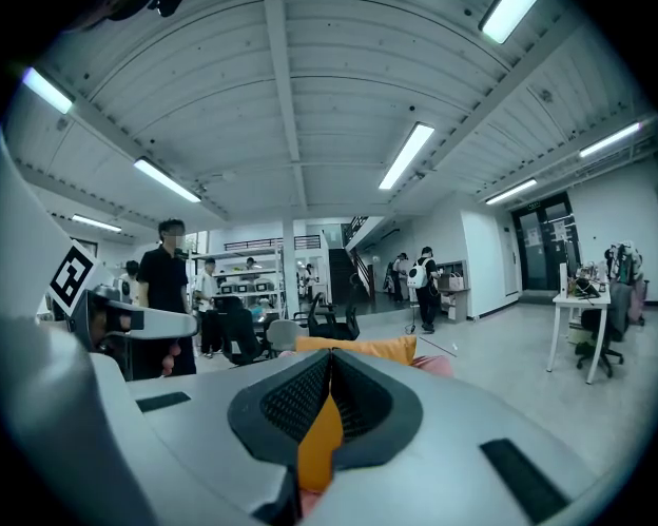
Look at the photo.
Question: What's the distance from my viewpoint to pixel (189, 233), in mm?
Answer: 3303 mm

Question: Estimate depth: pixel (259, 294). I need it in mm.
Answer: 2775 mm

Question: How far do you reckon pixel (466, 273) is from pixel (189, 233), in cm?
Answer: 657.7 cm

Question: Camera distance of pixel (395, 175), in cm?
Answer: 186.3 cm

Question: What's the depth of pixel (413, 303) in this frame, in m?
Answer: 4.011 m

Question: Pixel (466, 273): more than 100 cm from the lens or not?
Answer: yes

